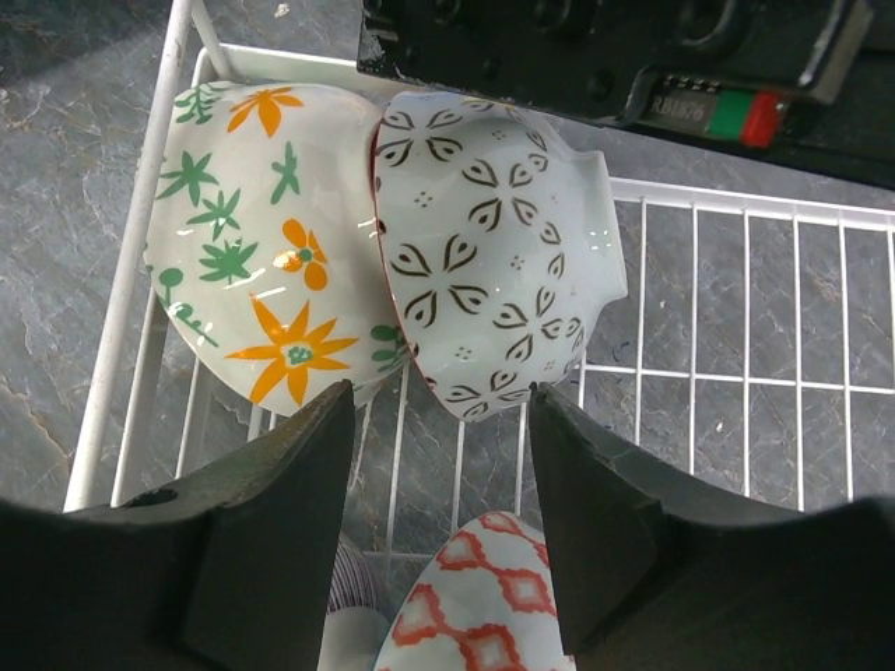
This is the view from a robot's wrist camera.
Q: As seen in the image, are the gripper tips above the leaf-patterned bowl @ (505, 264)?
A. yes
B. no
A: B. no
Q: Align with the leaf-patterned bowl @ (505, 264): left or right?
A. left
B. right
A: B. right
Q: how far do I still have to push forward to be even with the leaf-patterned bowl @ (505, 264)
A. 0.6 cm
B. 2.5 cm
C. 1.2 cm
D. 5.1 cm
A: B. 2.5 cm
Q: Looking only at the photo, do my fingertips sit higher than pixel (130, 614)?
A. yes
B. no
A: A. yes
